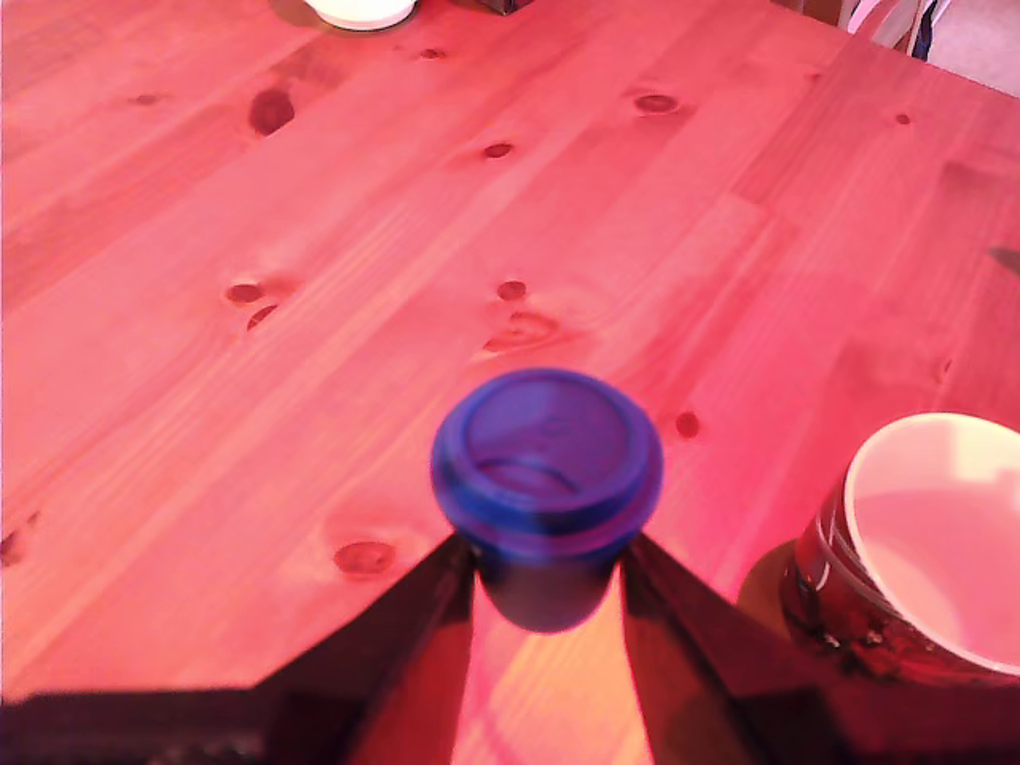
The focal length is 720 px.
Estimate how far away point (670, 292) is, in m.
0.359
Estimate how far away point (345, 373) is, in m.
0.323
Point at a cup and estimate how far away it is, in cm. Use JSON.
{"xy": [547, 461], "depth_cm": 9.8}
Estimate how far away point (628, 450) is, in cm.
9.8
